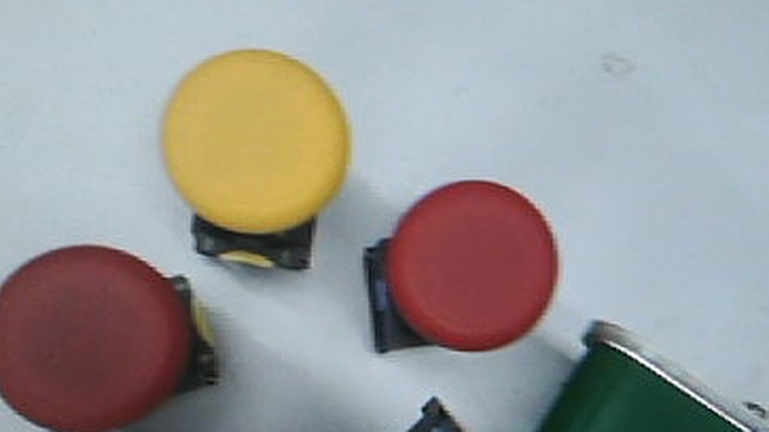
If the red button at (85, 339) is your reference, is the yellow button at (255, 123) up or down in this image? up
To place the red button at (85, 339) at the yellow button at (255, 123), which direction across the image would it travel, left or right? right
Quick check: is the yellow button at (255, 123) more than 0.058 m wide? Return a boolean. false
